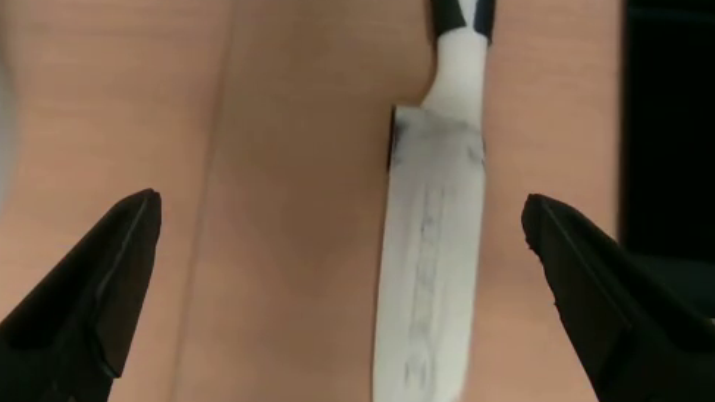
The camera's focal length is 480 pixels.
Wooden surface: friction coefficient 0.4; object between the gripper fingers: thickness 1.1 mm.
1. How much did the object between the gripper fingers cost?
Can't tell from the photo.
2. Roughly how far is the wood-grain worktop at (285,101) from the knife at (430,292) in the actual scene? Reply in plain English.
12 cm
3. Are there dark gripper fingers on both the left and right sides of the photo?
Yes, on both sides.
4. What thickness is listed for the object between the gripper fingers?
1.1 mm
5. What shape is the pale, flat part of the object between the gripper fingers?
A long, narrow rectangle.
